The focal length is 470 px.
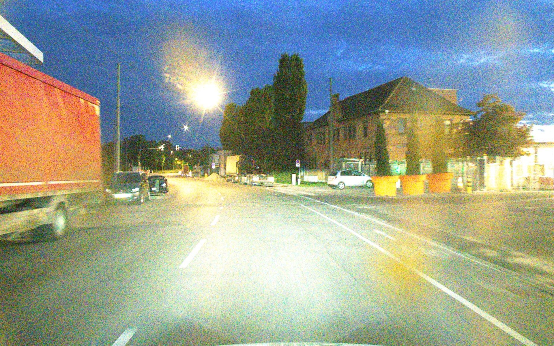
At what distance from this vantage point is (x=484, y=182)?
29.2m

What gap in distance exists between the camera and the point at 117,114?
4278 centimetres

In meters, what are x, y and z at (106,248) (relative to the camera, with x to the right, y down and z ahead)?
(-3.65, 1.56, 9.73)

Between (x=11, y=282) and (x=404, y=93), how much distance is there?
1746 inches

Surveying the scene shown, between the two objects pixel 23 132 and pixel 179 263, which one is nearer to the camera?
pixel 179 263

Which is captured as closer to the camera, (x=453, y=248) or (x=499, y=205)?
(x=453, y=248)

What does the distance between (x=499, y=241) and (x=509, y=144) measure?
3435 centimetres

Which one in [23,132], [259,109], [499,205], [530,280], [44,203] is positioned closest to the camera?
[530,280]

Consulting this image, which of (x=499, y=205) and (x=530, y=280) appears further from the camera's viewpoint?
(x=499, y=205)

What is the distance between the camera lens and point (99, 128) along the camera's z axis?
44.9ft

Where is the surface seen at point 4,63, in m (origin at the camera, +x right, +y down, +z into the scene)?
(-5.08, -1.87, 8.53)

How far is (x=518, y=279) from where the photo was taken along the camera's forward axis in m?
6.94

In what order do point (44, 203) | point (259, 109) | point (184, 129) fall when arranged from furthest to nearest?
point (259, 109)
point (184, 129)
point (44, 203)

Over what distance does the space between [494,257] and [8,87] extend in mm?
9484

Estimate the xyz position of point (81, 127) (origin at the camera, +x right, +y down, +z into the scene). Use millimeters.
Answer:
(-5269, -1067, 12281)

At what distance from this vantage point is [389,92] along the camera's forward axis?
4769cm

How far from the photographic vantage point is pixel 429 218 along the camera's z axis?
50.2ft

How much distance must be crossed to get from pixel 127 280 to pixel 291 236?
5048mm

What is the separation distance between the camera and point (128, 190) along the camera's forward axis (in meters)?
22.8

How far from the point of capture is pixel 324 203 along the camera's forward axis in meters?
24.0

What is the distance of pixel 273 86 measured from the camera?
76624 millimetres

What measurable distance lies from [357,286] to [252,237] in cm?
490

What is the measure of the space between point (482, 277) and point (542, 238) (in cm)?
471
